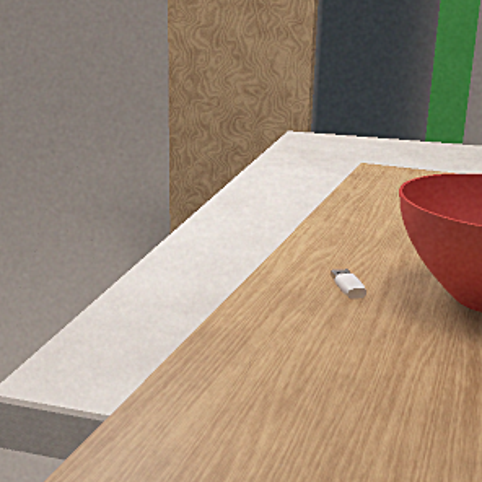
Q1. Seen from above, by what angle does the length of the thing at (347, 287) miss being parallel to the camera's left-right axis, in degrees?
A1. About 79 deg

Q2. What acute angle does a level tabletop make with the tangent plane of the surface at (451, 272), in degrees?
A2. About 56 deg

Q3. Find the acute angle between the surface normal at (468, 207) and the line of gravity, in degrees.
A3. About 66 deg

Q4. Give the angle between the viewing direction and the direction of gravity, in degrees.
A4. About 70 deg

